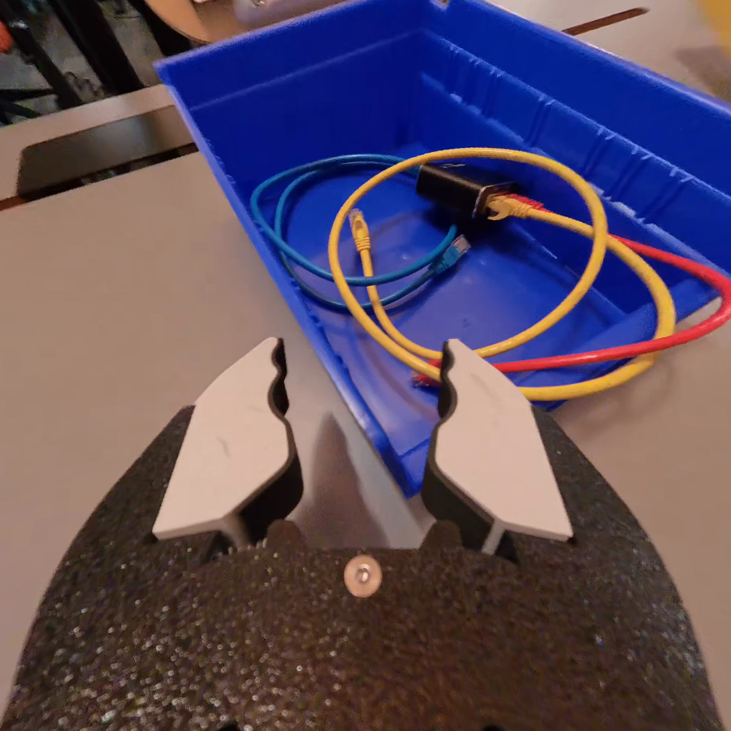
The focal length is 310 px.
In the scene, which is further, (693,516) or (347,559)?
(693,516)

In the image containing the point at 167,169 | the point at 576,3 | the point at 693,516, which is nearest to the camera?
the point at 693,516

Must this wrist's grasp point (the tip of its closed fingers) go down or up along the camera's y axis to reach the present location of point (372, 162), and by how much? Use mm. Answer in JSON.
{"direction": "up", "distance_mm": 177}

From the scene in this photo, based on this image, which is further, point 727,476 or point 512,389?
point 727,476

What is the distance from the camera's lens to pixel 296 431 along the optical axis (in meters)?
0.19

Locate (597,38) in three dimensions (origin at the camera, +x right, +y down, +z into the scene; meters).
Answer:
(0.289, -0.407, 0.382)

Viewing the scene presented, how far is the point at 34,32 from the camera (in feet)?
7.58

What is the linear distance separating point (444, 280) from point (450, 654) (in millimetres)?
225

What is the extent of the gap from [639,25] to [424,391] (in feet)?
1.90

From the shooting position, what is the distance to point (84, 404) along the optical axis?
20.8 cm

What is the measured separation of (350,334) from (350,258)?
0.241 feet

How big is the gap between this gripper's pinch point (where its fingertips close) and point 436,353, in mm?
53

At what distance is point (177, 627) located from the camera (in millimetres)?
43

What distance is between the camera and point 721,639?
13.7 centimetres

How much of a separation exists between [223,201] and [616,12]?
0.58 metres

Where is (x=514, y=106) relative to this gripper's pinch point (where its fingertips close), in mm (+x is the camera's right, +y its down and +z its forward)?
(103, -168, 68)

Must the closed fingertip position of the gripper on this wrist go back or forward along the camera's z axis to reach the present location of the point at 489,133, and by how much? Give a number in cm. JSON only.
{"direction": "forward", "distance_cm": 9.1}

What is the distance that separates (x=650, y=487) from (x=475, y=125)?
274mm

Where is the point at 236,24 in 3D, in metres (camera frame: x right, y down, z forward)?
(-0.101, -0.267, 0.241)

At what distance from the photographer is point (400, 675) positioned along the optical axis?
40 millimetres

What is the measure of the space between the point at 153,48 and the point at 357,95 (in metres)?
2.97

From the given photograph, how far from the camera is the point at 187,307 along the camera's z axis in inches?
9.41

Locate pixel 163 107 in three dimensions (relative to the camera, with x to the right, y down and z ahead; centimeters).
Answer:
(-24.8, -31.6, 37.5)

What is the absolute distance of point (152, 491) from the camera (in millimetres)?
65

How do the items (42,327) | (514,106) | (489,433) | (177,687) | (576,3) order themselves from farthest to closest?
(576,3) → (42,327) → (514,106) → (489,433) → (177,687)

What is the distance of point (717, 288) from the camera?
0.15m

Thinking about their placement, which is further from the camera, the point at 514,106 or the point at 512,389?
the point at 514,106
